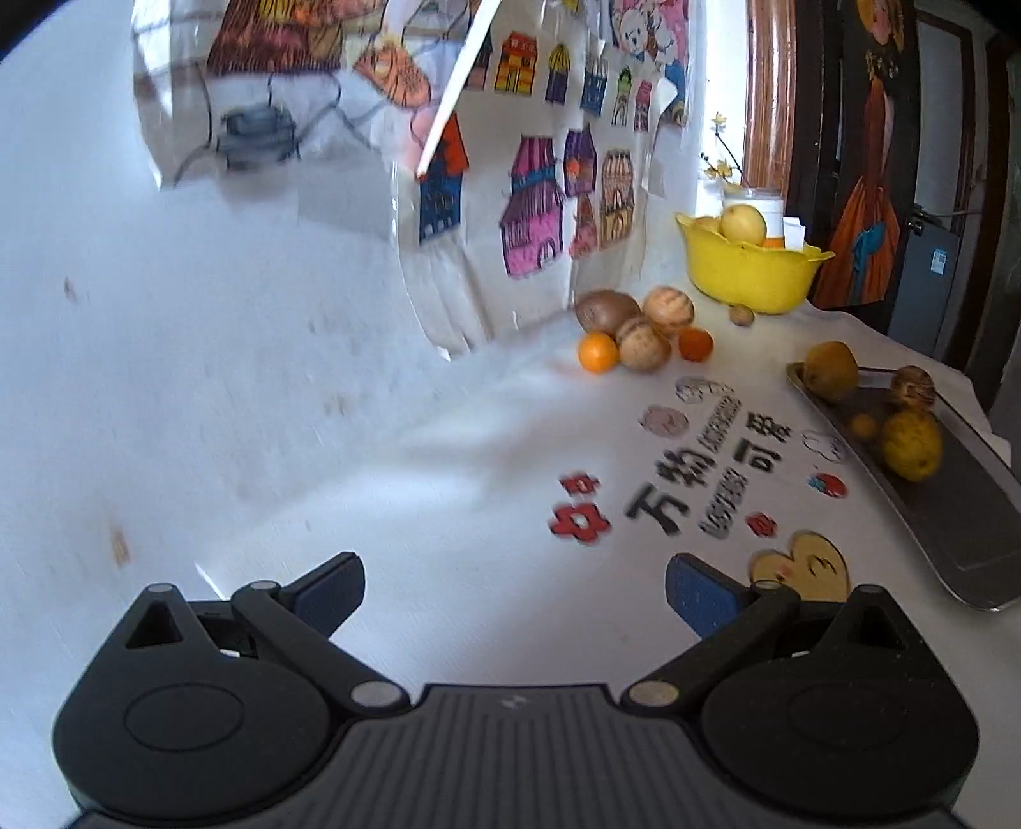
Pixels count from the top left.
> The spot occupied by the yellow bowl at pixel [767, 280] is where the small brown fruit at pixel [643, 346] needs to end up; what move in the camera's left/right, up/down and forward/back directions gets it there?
19.9 centimeters to the right; 11.6 centimeters up; 12.2 centimeters forward
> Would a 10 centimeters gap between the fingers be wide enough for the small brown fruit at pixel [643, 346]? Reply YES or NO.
YES
